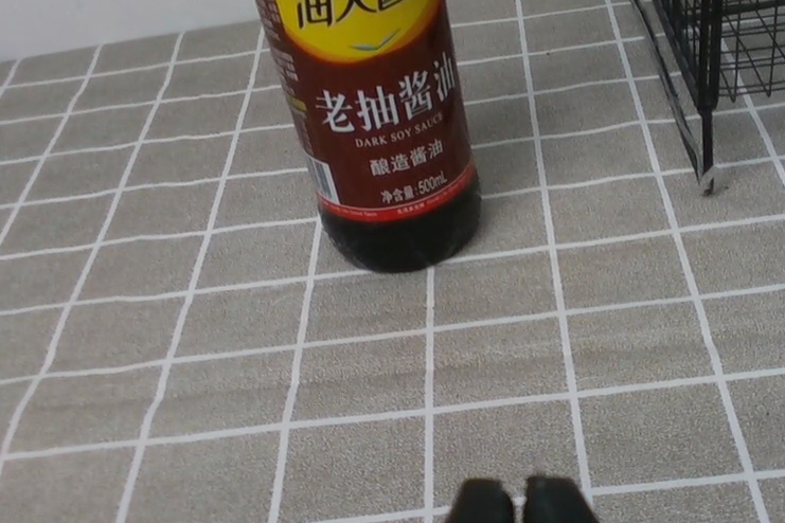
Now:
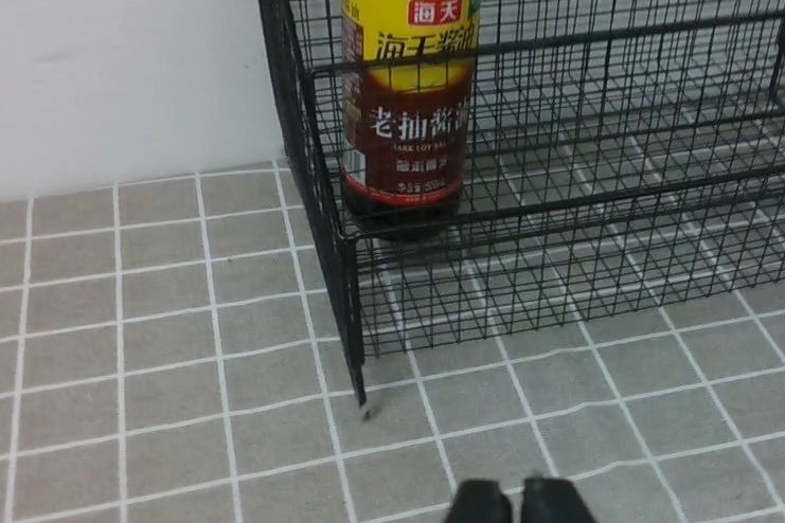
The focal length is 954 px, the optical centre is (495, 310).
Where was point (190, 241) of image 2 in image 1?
[506, 38]
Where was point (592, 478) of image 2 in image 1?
out of view
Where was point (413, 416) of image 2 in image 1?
[769, 193]
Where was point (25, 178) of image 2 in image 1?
out of view
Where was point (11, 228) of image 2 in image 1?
hidden
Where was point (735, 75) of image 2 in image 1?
out of view
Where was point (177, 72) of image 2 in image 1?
out of view
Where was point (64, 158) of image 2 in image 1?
out of view
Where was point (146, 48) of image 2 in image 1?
out of view
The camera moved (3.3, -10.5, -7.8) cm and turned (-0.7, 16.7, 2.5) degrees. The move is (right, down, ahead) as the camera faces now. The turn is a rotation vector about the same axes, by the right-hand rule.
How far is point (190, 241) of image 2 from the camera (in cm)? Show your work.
In image 1: (506, 38)
Lens distortion: small
Without the rotation = (506, 38) rotated by (0.7, -16.7, -2.5) degrees = (207, 19)
Shift in y = 19 − 241 = -222 px
Pixels from centre = 19 − 310 = -291 px
Depth = (focal length × move down − pixels from centre × move ahead) / shift = (954 × (-10.5) − (-291) × (-7.8)) / (-222) = (-10017 − 2269.8) / (-222) = -12286.8 / (-222) = 55.3 cm
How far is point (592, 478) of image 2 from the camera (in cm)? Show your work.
In image 1: out of view, so can't triangulate
Depth ≈ 44.6 cm
